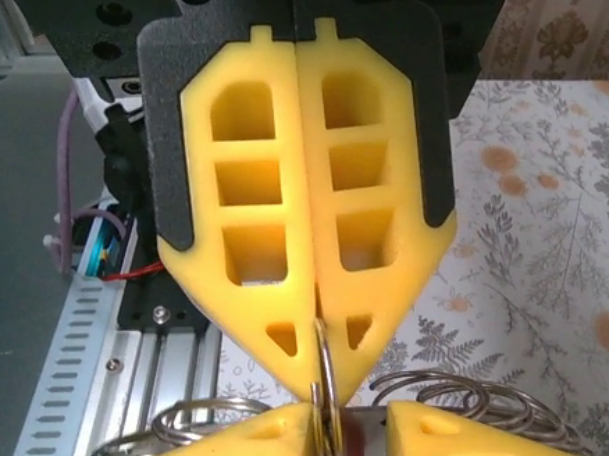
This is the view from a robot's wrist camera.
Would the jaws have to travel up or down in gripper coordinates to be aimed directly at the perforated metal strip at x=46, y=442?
down
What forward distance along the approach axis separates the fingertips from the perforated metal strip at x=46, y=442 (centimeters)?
around 20.2 cm
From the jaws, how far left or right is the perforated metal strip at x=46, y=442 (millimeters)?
left 205 mm
